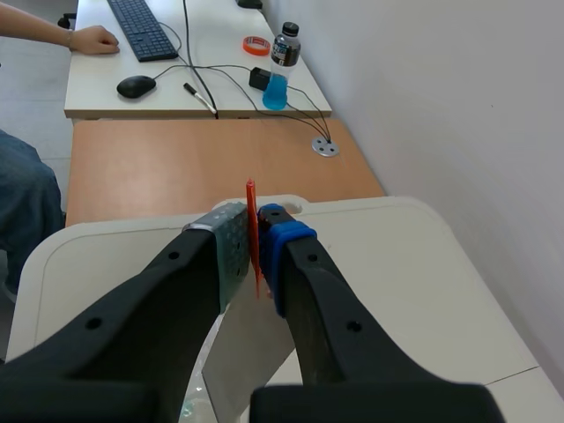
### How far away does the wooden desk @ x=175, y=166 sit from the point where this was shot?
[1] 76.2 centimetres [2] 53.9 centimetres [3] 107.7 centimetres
[1]

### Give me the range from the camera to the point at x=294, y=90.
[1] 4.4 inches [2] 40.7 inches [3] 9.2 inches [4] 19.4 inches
[2]

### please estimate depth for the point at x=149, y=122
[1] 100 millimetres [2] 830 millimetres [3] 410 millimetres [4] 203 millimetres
[2]

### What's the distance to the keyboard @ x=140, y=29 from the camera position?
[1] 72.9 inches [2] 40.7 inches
[2]

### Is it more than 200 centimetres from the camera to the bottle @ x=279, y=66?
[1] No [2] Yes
[1]

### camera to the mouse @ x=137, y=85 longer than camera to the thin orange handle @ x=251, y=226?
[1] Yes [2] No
[1]

